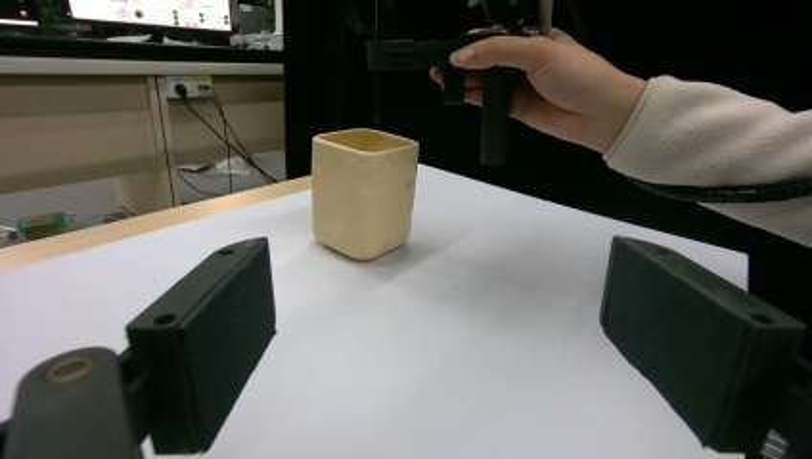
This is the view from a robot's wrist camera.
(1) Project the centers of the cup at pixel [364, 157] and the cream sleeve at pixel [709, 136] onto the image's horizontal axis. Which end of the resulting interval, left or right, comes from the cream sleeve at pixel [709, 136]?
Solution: Right.
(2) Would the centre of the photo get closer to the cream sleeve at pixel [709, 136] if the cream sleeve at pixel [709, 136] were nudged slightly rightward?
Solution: No.
